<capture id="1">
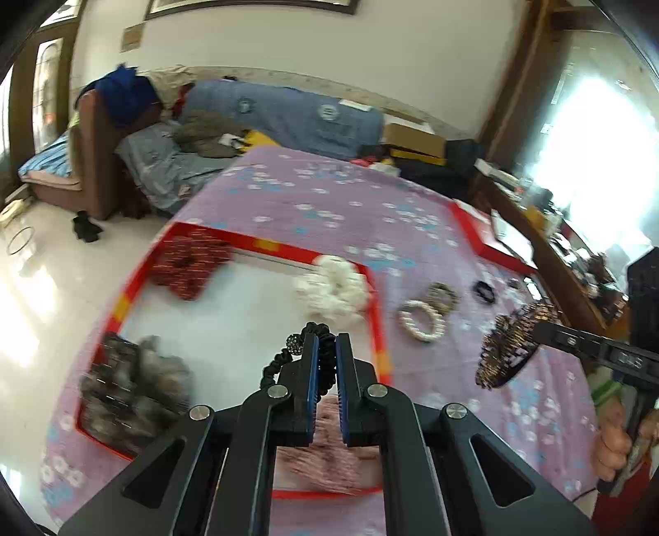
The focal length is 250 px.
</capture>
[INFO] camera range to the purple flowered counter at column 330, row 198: 20 in
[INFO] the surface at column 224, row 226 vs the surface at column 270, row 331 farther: the surface at column 224, row 226
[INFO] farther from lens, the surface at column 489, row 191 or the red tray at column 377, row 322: the surface at column 489, row 191
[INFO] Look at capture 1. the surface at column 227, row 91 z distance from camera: 52 in
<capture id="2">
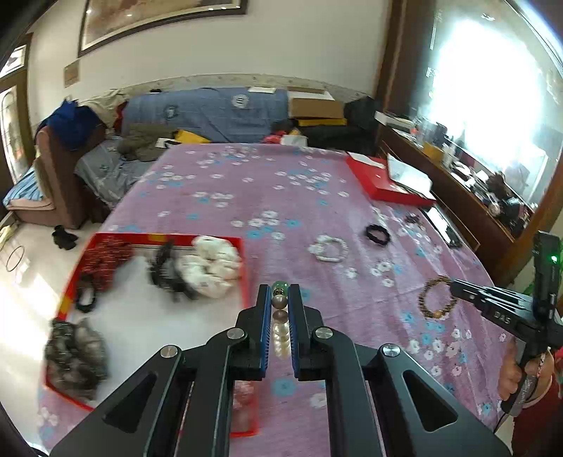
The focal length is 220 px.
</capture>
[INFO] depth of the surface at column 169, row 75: 53 in
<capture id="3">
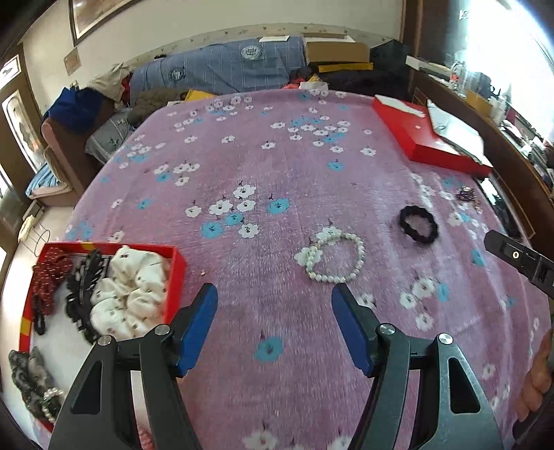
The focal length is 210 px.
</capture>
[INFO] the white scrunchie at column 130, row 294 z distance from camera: 6 in
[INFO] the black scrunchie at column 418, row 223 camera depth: 9 in
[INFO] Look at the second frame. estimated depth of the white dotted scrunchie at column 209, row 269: 11 in
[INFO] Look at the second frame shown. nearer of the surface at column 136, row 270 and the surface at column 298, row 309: the surface at column 298, row 309
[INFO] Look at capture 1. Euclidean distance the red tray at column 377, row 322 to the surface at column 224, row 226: 10 in
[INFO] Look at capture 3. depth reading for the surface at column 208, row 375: 6 in
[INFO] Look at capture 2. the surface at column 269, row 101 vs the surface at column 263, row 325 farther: the surface at column 269, row 101
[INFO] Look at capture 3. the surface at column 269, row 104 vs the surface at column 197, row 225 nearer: the surface at column 197, row 225
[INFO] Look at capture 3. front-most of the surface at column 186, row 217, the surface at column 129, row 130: the surface at column 186, row 217
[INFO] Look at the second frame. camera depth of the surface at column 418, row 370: 2 in
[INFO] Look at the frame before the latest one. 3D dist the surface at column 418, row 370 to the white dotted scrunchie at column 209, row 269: 10 in
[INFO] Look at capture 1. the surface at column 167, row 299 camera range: 9 in
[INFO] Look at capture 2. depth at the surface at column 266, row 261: 13 in
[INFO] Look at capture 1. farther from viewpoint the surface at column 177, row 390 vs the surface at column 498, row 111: the surface at column 498, row 111
